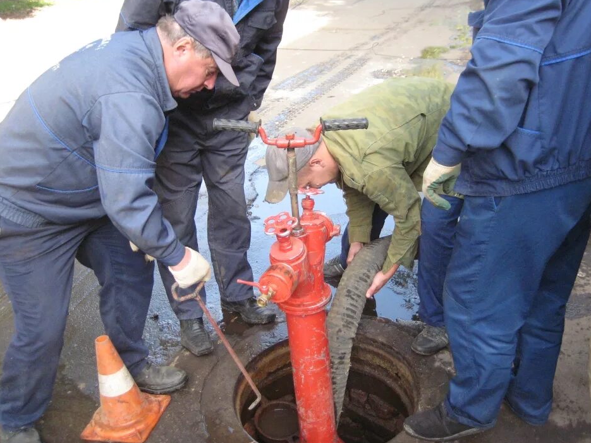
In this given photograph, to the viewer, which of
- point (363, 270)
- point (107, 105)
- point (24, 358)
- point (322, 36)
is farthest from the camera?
point (322, 36)

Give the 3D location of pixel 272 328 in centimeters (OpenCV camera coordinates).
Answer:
(-13, 60, 305)

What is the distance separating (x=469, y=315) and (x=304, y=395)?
73 cm

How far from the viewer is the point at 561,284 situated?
222cm

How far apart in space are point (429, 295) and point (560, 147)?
3.97 ft

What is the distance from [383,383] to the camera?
3.01 meters

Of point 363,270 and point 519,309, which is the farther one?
point 363,270

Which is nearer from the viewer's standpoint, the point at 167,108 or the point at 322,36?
the point at 167,108

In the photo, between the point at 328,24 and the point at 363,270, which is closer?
the point at 363,270

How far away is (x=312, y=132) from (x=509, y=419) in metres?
1.61

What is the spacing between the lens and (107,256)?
8.34ft

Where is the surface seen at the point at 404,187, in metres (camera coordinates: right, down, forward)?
(0.51, -0.16, 2.55)

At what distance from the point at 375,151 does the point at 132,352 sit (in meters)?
1.54

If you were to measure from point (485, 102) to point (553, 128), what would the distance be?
0.26 metres

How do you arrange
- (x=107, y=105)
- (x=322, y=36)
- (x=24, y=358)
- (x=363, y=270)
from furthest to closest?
(x=322, y=36) → (x=363, y=270) → (x=24, y=358) → (x=107, y=105)

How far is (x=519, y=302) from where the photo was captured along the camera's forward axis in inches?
81.8

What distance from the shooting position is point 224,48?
2.12 m

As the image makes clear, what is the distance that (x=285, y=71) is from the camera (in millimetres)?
7563

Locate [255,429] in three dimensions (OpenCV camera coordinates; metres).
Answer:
(-0.21, 1.11, 2.94)

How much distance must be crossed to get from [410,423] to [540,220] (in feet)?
3.48

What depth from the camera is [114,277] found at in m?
2.58

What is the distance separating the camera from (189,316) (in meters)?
2.99

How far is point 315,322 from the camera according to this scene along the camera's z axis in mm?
2070
